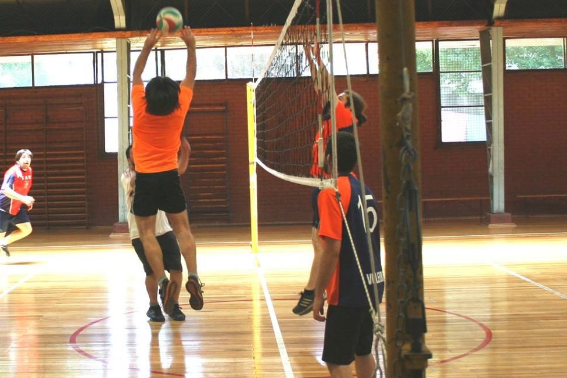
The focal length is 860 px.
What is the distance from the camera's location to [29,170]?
11615mm

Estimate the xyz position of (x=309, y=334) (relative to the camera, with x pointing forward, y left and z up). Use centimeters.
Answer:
(661, -18, -109)

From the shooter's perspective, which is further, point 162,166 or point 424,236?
point 424,236

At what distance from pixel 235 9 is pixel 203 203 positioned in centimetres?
396

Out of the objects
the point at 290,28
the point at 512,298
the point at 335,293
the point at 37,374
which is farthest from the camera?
the point at 290,28

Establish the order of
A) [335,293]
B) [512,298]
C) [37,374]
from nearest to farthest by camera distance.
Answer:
[335,293] → [37,374] → [512,298]

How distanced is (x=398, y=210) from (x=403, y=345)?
37 centimetres

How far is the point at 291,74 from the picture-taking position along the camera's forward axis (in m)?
13.5

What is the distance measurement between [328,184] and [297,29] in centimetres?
807

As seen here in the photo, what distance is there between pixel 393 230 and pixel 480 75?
51.6 ft

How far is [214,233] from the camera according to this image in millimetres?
15879

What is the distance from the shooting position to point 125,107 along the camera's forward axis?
1474 centimetres

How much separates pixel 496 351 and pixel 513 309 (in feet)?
5.64

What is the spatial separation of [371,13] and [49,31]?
6.07 m

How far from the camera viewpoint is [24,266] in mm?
11074

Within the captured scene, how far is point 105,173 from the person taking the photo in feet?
56.2

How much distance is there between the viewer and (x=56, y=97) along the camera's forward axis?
17.0 metres

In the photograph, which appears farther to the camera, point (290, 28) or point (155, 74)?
point (155, 74)

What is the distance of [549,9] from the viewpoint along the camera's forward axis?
16.5 m

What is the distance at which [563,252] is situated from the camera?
11904mm

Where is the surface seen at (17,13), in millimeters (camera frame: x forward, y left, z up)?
(15813, 5081, 3361)

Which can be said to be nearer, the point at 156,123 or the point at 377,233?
the point at 377,233

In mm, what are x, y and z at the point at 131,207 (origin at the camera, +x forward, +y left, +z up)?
(6128, 1098, -136)
